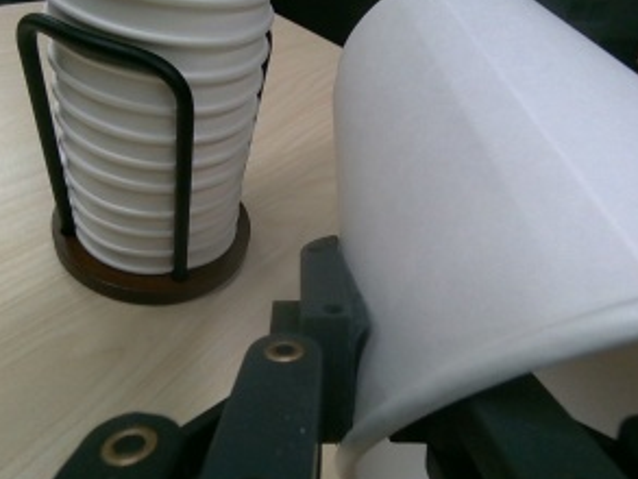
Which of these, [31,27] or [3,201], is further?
[3,201]

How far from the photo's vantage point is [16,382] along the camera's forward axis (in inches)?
7.65

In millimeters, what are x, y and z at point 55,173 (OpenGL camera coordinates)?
(-121, 30, -213)

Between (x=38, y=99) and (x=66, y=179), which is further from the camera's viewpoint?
(x=66, y=179)

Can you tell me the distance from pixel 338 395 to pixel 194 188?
0.150 meters

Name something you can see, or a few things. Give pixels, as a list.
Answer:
- black wire holder [153,262]

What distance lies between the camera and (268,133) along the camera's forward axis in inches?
15.03

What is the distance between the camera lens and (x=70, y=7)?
0.155 m

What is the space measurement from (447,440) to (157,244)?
0.185 metres

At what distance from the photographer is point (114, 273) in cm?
23.1

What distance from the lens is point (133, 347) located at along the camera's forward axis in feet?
0.720

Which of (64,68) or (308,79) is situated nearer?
(64,68)

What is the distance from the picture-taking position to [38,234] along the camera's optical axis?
0.827 ft

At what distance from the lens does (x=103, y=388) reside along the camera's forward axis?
20.2 centimetres

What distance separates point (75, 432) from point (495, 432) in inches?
7.34

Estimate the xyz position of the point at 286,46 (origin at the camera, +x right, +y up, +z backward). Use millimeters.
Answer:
(-36, 210, -516)

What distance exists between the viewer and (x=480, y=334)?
0.203ft

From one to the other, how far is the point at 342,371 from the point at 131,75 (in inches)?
5.44
